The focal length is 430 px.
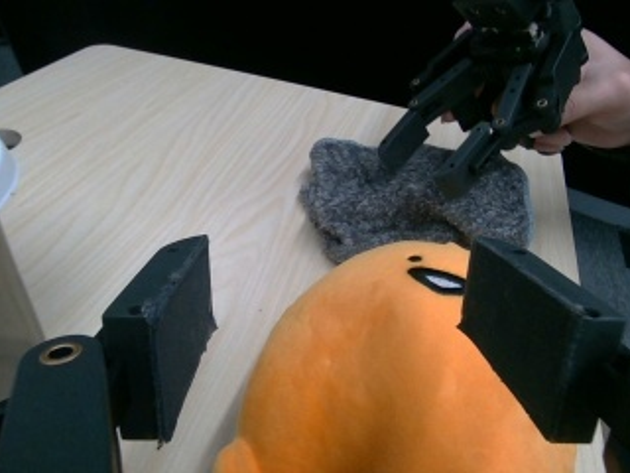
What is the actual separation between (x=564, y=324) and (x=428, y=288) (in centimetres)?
8.9

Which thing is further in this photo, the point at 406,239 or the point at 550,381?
the point at 406,239

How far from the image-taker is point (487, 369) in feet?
0.466

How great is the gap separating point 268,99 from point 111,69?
207mm

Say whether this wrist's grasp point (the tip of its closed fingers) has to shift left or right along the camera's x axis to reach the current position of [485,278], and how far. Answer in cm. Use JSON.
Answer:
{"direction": "right", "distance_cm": 3.1}

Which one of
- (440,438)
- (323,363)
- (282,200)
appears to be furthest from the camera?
(282,200)

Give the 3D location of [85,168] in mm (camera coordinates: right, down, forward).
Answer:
(-203, -60, 370)

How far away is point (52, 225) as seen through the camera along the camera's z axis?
31.6cm

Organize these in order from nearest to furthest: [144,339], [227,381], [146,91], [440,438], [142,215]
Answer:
[144,339] → [440,438] → [227,381] → [142,215] → [146,91]

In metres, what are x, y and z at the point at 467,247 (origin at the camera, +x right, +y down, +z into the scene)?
(0.115, 0.008, 0.327)

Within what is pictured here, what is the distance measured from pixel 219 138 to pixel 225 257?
0.162 meters

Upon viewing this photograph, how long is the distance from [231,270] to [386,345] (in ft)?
0.577

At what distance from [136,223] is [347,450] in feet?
0.837

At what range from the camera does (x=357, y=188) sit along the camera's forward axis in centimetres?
34.2

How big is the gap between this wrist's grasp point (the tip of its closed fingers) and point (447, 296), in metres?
0.062

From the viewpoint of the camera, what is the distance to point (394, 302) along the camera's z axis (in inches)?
6.16

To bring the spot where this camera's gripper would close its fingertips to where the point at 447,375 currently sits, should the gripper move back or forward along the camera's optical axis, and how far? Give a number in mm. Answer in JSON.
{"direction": "forward", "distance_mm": 23}

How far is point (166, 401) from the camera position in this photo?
2.81 inches

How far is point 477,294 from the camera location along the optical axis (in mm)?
98

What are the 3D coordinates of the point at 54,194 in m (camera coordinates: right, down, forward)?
(-0.214, -0.035, 0.342)

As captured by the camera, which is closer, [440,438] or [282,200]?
[440,438]

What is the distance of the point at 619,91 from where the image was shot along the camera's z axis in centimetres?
27.1

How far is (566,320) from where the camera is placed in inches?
2.78

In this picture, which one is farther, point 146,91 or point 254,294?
point 146,91

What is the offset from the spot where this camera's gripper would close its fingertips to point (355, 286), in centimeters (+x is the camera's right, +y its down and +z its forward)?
(1.0, 1.3, 5.9)

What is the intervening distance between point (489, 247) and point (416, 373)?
0.192ft

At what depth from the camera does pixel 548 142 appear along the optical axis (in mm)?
305
